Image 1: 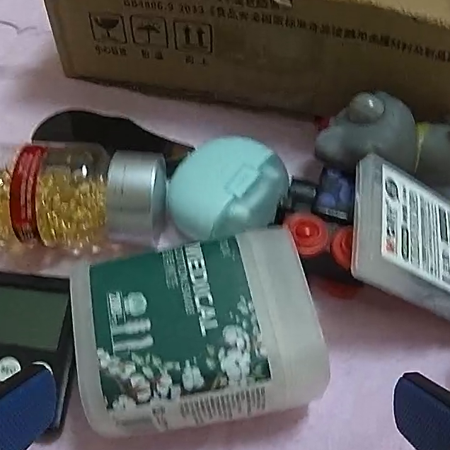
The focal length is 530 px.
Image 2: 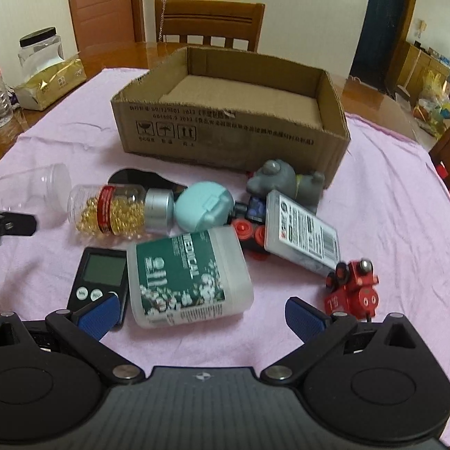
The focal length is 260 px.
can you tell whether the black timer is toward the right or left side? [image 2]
Left.
